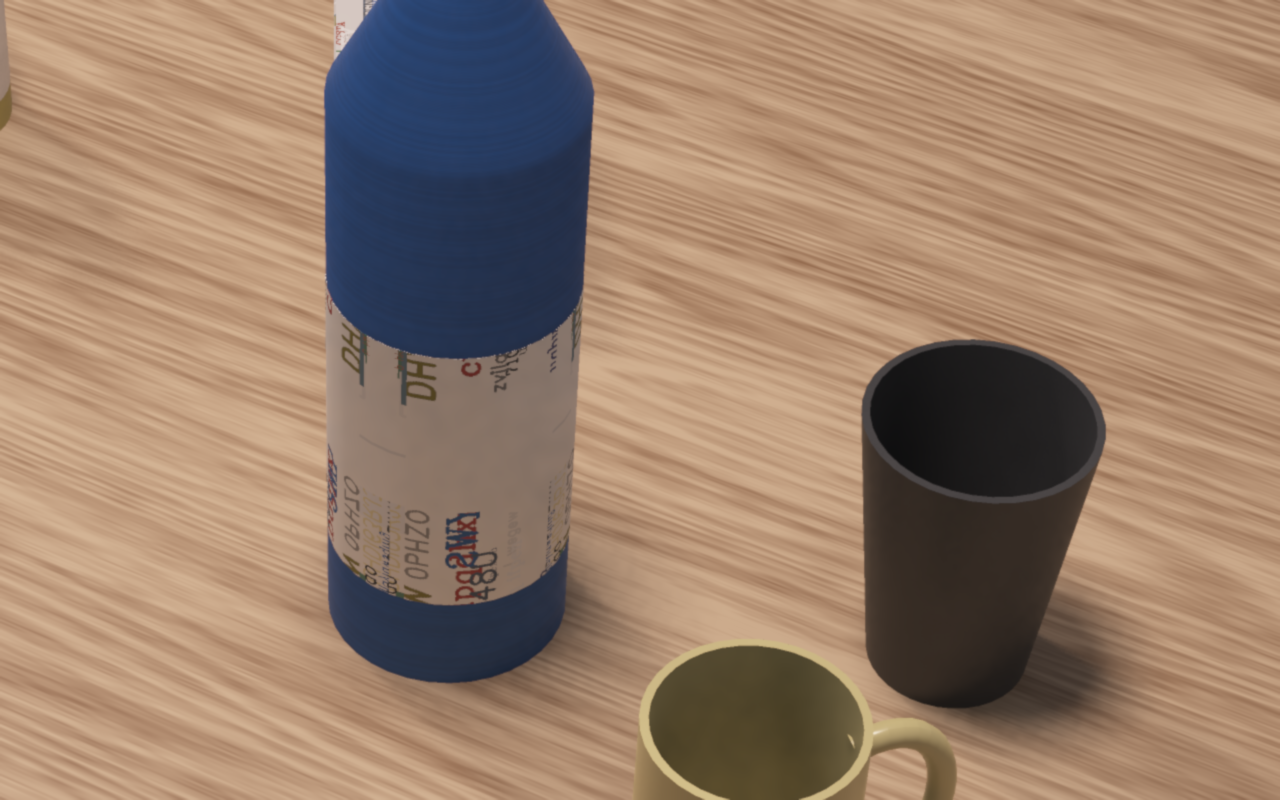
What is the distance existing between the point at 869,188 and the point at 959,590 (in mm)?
319

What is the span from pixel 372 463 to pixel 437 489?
2.4 cm

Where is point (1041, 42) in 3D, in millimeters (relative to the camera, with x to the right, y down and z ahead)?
(182, -162, 1560)

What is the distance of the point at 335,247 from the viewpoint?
1.14m

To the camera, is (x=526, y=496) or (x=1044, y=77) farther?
(x=1044, y=77)

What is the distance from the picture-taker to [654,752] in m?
1.07

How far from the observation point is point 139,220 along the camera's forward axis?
1.43 m

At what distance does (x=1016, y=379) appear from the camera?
1.23 meters

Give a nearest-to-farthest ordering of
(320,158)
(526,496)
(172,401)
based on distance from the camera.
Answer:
1. (526,496)
2. (172,401)
3. (320,158)

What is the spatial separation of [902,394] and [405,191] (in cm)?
22.0

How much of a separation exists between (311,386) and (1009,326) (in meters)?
0.29

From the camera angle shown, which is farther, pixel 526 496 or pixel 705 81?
pixel 705 81

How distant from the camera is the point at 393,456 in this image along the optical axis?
117.2cm

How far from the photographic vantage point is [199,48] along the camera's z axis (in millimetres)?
1521

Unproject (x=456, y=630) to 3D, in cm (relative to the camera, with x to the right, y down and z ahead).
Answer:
(-6.5, 8.2, 122.3)

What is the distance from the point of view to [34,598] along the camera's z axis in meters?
1.26

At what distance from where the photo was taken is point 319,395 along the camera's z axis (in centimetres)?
135.3

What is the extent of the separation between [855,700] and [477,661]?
0.620ft

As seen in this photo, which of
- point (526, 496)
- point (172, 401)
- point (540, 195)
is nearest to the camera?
point (540, 195)

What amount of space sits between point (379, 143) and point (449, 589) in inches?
7.49

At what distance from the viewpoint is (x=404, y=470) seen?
1174 millimetres

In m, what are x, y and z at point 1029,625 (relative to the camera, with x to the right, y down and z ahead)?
(0.139, 0.080, 1.224)
